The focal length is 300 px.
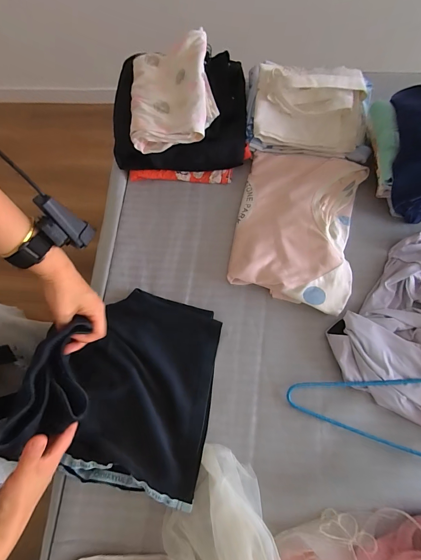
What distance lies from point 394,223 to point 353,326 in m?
0.234

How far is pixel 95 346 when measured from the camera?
0.497 meters

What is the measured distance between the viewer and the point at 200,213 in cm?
59.9

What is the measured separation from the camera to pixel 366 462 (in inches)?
17.12

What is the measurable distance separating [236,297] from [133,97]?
441mm

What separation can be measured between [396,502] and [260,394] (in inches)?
8.95

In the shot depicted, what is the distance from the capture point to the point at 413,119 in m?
0.478

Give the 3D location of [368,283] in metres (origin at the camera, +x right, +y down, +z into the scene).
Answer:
(0.289, 0.007, 0.541)

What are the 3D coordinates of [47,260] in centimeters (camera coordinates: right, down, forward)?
(-19.6, -2.4, 35.5)

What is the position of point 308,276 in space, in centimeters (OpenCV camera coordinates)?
(16.6, -0.6, 49.8)

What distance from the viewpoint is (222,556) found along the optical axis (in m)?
0.373

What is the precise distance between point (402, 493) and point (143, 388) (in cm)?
40.7

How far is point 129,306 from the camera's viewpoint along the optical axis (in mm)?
517

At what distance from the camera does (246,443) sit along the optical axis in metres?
0.461

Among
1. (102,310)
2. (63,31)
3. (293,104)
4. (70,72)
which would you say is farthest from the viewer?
(70,72)

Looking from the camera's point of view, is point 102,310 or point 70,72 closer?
point 102,310

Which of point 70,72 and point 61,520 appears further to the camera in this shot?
point 70,72

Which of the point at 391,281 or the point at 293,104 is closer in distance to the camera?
the point at 391,281

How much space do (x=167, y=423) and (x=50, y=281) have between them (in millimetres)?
279

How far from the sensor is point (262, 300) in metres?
0.532

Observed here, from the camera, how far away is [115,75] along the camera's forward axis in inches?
42.27

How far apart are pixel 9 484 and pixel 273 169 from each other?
616 millimetres

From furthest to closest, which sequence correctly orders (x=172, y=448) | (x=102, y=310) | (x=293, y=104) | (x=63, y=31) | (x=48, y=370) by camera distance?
1. (x=63, y=31)
2. (x=293, y=104)
3. (x=172, y=448)
4. (x=102, y=310)
5. (x=48, y=370)
